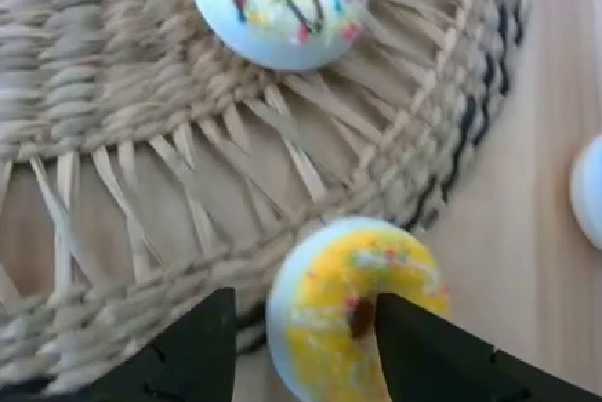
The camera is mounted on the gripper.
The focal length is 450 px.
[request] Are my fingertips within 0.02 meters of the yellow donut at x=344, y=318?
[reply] Yes.
